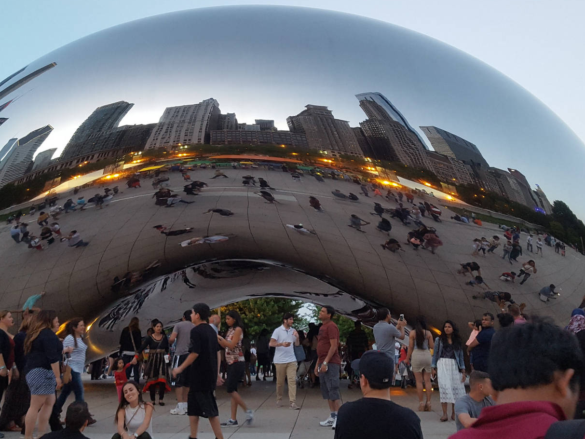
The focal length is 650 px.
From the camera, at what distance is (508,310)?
6995mm

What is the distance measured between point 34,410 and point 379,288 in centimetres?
375

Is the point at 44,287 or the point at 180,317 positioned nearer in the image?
the point at 44,287

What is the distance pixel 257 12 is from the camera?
761cm

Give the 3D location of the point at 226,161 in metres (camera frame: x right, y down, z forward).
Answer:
(-0.64, -0.57, 6.30)

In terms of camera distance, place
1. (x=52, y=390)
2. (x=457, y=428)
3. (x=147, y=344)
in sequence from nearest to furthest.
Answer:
(x=457, y=428), (x=52, y=390), (x=147, y=344)

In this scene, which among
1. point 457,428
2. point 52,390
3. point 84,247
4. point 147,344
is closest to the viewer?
point 457,428

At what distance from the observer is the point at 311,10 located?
26.0ft

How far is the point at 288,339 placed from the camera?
8749 mm

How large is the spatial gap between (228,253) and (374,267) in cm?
162

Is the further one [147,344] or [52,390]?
[147,344]

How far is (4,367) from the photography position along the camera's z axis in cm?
630

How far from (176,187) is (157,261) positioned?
1.14m

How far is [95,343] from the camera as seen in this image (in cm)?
935

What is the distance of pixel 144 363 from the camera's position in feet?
30.2

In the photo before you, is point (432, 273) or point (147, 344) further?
point (147, 344)

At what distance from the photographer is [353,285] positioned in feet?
24.5

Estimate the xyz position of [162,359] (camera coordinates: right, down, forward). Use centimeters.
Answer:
(-185, 200, 924)

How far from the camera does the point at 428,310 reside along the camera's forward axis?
24.4 feet

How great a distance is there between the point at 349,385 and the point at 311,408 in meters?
3.94

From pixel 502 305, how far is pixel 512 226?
3.02ft

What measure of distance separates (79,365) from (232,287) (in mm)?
2376

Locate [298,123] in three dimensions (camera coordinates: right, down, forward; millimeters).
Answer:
(60, -940, 6309)
